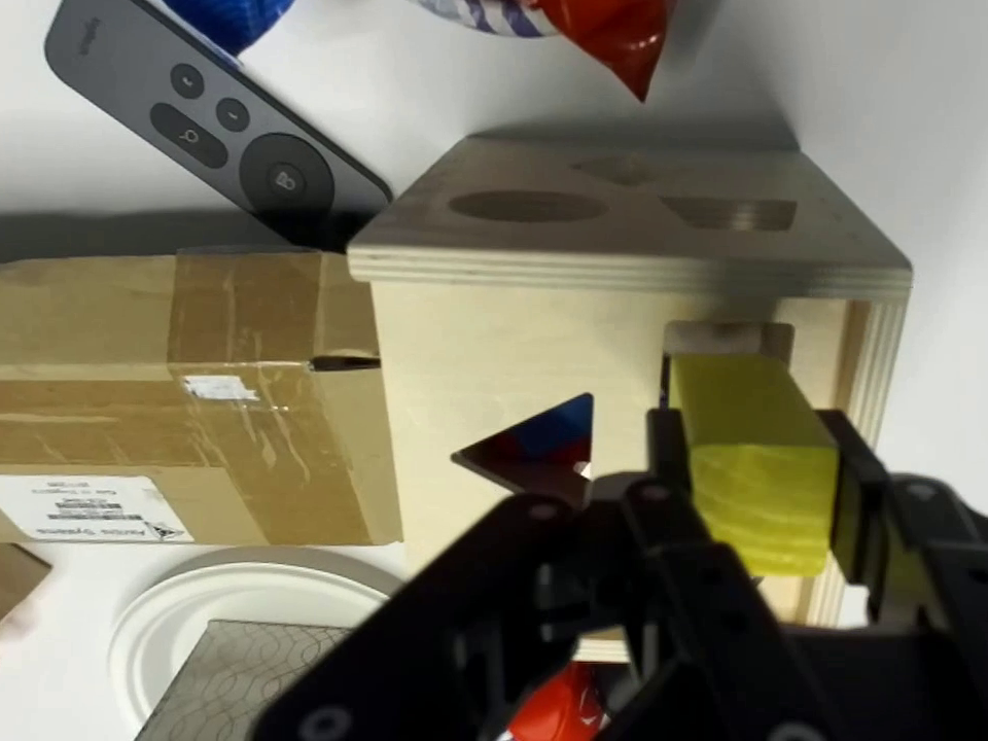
Which way does the red bag at (623, 32) need to move relative to the camera to reach the round white plate at (230, 585), farther or closer?
Farther.
Would carrying the round white plate at (230, 585) to the yellow block at (765, 456) move it farther from the camera or closer to the camera?
Closer.
Is the yellow block at (765, 456) too wide for fingers limited to a 0.013 meters opening? (yes/no)
Yes.
What horizontal direction, left or right, takes the yellow block at (765, 456) to the round white plate at (230, 585) in this picture?
Left.
Horizontally in the photo, is the path from the round white plate at (230, 585) to the red bag at (623, 32) to the right or to the left?
Right.
